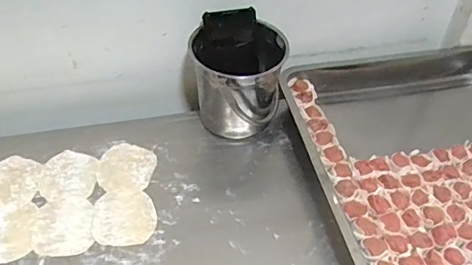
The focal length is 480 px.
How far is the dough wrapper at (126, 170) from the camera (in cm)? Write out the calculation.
Edge pixels: (98, 165), (157, 165)
Actual span: about 8.2 cm
Span in pixels = 157 - 98 = 59 px
Depth = focal length * actual span / span in pixels = 480 * 8.2 / 59 = 66.7 cm
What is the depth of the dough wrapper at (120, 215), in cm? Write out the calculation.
Edge pixels: (92, 219), (157, 219)
Actual span: about 8.3 cm
Span in pixels = 157 - 92 = 65 px
Depth = focal length * actual span / span in pixels = 480 * 8.3 / 65 = 61.3 cm
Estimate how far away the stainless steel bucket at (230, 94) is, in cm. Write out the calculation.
Edge pixels: (258, 19), (258, 133)
Actual span: about 16.3 cm
Span in pixels = 133 - 19 = 114 px
Depth = focal length * actual span / span in pixels = 480 * 16.3 / 114 = 68.6 cm
